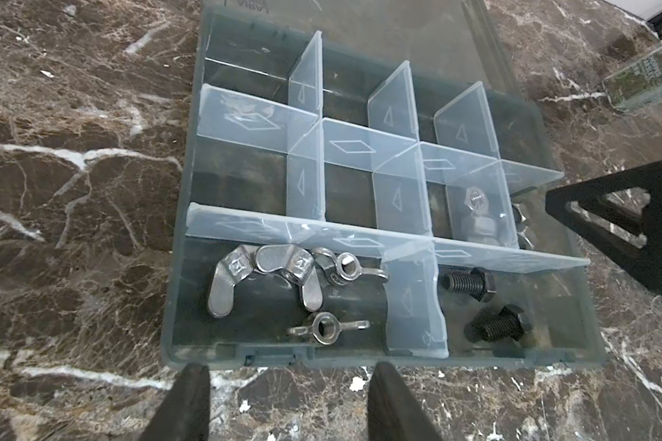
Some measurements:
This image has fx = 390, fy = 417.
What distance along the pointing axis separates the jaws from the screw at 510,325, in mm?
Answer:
Approx. 141mm.
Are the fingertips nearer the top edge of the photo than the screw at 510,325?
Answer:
No.
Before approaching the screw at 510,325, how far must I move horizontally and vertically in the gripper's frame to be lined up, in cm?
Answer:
The gripper should go 16.6cm right and 13.5cm down.
